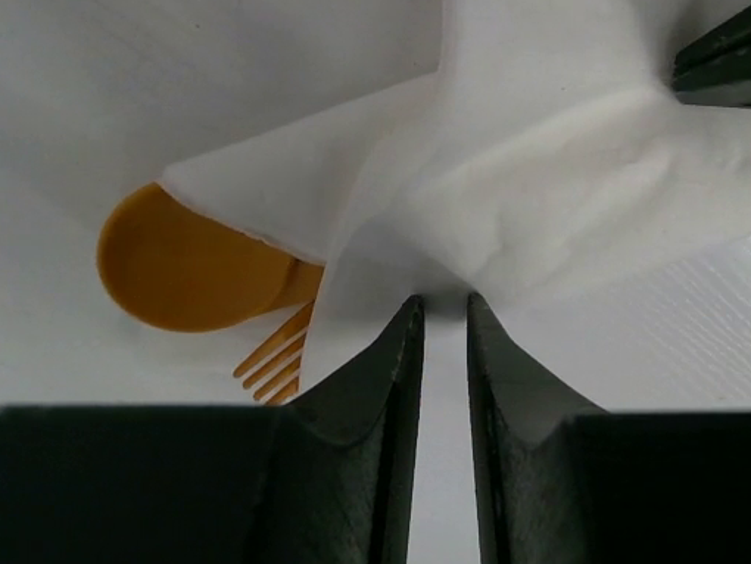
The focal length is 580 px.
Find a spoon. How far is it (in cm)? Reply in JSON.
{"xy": [180, 270], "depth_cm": 15.6}
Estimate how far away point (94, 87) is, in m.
0.130
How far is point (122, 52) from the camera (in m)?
0.125
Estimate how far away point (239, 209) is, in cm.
14.8
